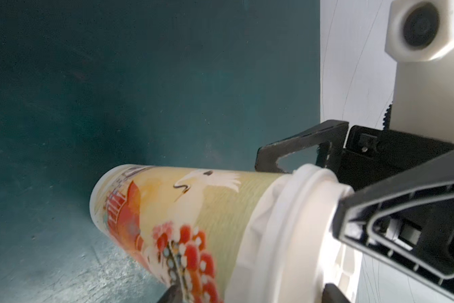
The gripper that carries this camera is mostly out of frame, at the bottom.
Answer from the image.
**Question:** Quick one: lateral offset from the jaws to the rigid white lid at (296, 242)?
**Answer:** Close to 0.6in to the right.

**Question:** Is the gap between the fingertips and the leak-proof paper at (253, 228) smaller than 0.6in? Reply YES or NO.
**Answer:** NO

